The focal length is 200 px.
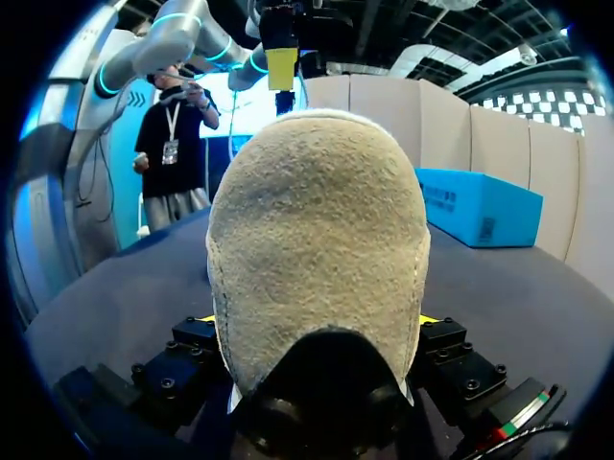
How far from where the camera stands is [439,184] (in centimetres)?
41.3

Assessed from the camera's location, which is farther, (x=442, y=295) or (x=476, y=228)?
(x=476, y=228)

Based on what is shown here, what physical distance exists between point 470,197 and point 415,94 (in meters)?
1.718

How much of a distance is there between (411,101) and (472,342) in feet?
6.465

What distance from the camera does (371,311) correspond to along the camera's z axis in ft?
0.186

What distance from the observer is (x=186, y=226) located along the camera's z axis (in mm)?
368

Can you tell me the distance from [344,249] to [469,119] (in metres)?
2.552

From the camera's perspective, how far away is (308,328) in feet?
0.179

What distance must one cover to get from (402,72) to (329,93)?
346.9 centimetres

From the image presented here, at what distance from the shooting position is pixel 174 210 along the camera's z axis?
2.679 feet

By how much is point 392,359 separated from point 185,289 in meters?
0.197

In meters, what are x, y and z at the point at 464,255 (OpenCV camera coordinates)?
(0.241, 0.033, 0.275)

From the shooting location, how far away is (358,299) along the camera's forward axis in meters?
0.056

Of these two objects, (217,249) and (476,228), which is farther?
(476,228)

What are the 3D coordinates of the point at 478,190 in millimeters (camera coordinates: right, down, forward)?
(289, -84, 280)

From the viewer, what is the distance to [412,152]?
5.157ft

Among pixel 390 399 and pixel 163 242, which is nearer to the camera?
pixel 390 399

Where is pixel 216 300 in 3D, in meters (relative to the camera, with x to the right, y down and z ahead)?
(-0.036, 0.022, 0.061)

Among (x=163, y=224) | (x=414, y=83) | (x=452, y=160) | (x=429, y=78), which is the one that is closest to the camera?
(x=163, y=224)

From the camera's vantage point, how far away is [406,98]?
1406 mm

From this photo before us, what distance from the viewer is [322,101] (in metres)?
1.640

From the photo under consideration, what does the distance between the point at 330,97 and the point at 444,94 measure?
1.172 metres

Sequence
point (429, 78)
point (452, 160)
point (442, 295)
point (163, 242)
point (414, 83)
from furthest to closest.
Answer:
point (429, 78) > point (452, 160) > point (414, 83) > point (163, 242) > point (442, 295)
